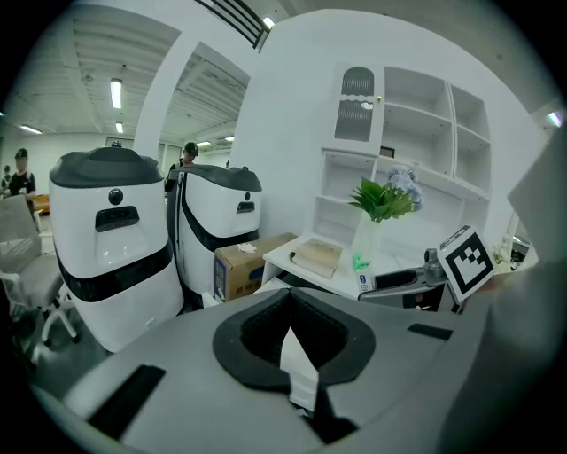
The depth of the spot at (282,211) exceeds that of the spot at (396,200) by 82.5 cm.
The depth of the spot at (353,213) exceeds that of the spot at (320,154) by 18.4 cm.
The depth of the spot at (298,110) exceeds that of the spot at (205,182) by 30.0 cm.
